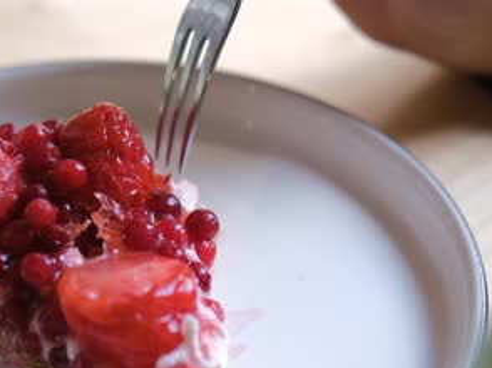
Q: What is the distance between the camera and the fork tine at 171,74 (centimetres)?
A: 37.2
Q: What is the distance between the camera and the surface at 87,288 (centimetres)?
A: 31.6
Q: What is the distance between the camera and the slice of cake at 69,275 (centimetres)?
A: 32.1
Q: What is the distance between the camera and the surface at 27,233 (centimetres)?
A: 33.4
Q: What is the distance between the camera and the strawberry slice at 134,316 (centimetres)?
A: 31.0
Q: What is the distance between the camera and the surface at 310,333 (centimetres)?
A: 34.6
